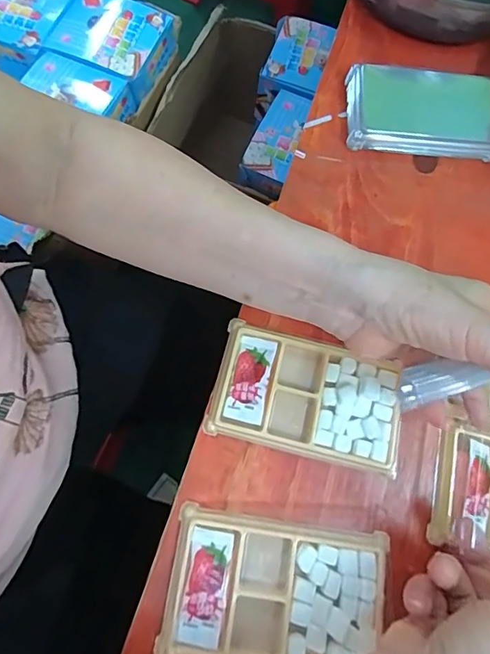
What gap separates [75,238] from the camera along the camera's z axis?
32.2 centimetres

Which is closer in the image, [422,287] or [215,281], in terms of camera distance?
[422,287]

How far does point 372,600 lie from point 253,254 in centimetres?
23.3

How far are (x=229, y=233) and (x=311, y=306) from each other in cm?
6.5

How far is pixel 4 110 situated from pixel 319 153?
25.5 centimetres

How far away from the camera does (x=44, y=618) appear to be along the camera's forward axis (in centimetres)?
52.6

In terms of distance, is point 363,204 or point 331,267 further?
point 363,204

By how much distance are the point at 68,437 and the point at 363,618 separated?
247 mm

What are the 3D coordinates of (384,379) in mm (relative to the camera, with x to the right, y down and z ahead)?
(104, 31, 365)

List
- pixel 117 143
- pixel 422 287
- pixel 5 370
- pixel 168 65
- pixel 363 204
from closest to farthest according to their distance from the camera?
pixel 422 287 → pixel 117 143 → pixel 5 370 → pixel 363 204 → pixel 168 65

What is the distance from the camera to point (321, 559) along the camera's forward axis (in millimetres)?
351

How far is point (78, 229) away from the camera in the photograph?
1.014ft

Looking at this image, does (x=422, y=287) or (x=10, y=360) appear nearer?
(x=422, y=287)

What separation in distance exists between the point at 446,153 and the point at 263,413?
0.276 meters

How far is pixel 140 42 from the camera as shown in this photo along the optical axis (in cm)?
71.0

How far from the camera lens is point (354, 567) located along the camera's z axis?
35.2 centimetres

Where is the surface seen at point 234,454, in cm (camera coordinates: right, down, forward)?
(-0.5, 8.0, 37.0)

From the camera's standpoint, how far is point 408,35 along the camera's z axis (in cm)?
42.1

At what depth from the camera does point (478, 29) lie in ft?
1.267

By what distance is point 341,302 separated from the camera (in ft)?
0.892

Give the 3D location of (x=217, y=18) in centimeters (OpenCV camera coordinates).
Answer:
(-5.1, -56.3, 75.0)

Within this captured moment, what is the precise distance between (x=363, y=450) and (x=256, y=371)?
0.091m

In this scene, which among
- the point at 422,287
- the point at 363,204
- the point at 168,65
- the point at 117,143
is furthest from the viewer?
the point at 168,65
